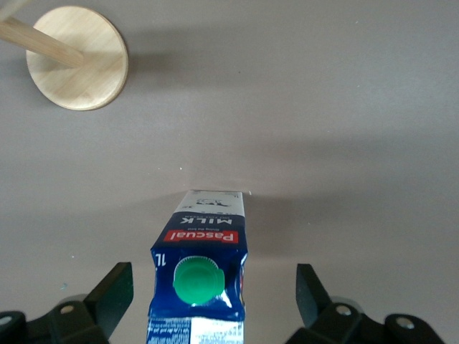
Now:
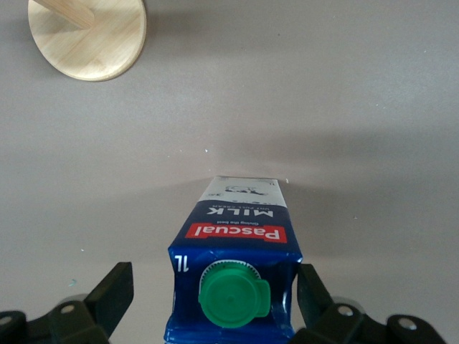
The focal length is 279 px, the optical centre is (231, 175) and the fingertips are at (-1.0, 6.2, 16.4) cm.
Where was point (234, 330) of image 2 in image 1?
[199, 307]
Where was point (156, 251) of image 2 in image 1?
[139, 255]
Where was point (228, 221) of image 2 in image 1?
[196, 228]
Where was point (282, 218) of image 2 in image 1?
[238, 224]
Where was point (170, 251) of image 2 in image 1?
[152, 251]
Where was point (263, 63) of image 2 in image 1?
[227, 95]
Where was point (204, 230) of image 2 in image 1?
[177, 235]
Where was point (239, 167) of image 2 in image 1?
[209, 182]
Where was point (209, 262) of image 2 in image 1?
[181, 258]
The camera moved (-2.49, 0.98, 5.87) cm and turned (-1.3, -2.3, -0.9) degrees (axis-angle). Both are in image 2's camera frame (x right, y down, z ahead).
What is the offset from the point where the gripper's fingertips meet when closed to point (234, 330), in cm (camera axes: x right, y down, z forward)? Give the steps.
In image 1: (199, 307)
Lens distortion: small
Corrected for the turn = (199, 307) rotated by (1.3, 2.3, 0.9) degrees = (209, 298)
Parallax in y = 298 - 330 = -32 px
Pixels from centre = 298 - 175 = 123 px
Depth = (focal length × move down - pixels from centre × move ahead) / parallax = (279 × 0.98 - 123 × 5.87) / (-32) = (273.42 - 722.01) / (-32) = -448.59 / (-32) = 14.0 cm
Right of the camera = (x - centre x) × depth / focal length = (234 - 231) × 14.0 / 279 = 0.2 cm
Down from the camera = (y - centre y) × depth / focal length = (330 - 175) × 14.0 / 279 = 7.8 cm
Offset = (right, down, depth) - fingertips = (0.2, 7.8, 14.0) - (-1.0, 6.2, 16.4) = (1.2, 1.6, -2.4) cm
Is that point where the fingertips would close? maybe
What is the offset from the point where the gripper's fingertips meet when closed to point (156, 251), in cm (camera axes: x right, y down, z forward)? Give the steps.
In image 1: (139, 255)
Lens distortion: small
Corrected for the turn = (139, 255) rotated by (1.3, 2.3, 0.9) degrees = (151, 246)
Parallax in x = 151 - 156 = -5 px, too small to triangulate
Depth by eye ≈ 35.6 cm
Right of the camera = (x - centre x) × depth / focal length = (156 - 231) × 35.6 / 279 = -9.6 cm
Down from the camera = (y - centre y) × depth / focal length = (251 - 175) × 35.6 / 279 = 9.7 cm
Offset = (right, down, depth) - fingertips = (-9.6, 9.7, 35.6) - (-1.0, 6.2, 16.4) = (-8.6, 3.5, 19.2) cm
Is that point where the fingertips would close? no
